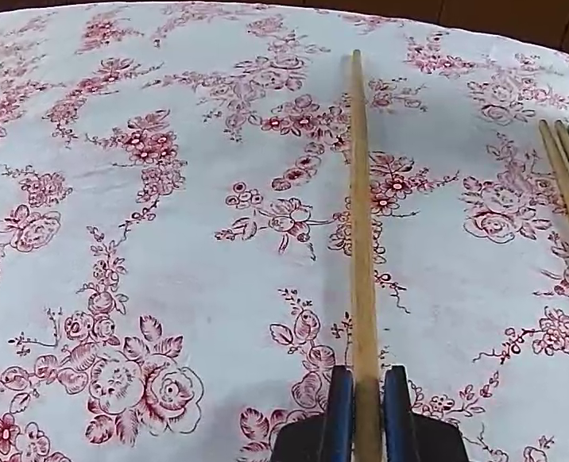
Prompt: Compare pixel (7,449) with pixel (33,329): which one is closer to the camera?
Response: Pixel (7,449)

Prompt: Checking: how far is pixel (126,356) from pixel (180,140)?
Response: 0.10 metres

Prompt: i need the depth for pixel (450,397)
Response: 0.12 metres

